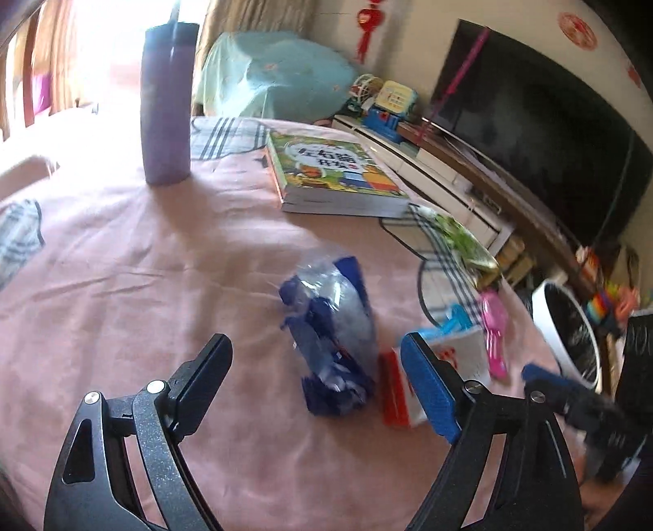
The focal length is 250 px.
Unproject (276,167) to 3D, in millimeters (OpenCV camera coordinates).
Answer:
(-58, -115, 277)

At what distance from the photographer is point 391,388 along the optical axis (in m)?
0.134

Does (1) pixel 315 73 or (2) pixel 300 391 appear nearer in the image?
(2) pixel 300 391

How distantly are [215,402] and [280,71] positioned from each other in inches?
64.62

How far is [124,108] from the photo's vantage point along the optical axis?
6.001ft

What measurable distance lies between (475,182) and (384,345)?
3.523ft

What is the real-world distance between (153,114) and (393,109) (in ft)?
4.502

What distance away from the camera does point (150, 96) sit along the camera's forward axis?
0.551ft

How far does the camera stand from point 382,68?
1.332 m

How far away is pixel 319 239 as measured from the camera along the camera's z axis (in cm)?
24.3

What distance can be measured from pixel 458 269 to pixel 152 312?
1.020 ft

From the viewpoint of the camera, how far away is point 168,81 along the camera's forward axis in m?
0.168

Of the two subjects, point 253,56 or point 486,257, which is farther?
point 253,56

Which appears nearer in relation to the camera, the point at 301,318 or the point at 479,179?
the point at 301,318

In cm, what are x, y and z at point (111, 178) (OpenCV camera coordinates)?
(-27.8, -11.6, 22.5)

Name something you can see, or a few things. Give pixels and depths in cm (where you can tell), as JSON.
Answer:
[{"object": "pink-clothed bench", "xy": [122, 286], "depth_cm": 14.6}, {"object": "crumpled blue-and-clear plastic wrapper", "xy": [333, 335]}, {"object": "purple flask", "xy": [167, 102], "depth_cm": 18.3}, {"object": "picture book", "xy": [331, 175], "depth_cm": 28.2}, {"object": "red-and-white carton", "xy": [467, 355], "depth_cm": 14.8}]

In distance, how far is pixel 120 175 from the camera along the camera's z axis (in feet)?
0.766

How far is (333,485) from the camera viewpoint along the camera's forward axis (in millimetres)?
105
